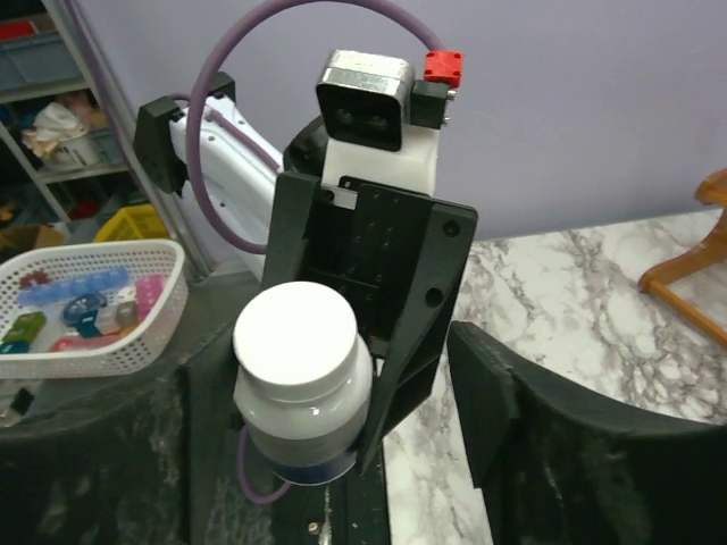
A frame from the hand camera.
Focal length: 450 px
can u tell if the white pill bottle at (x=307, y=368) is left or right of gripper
left

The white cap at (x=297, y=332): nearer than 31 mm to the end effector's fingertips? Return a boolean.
true

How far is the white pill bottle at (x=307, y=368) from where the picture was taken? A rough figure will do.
roughly 132 mm

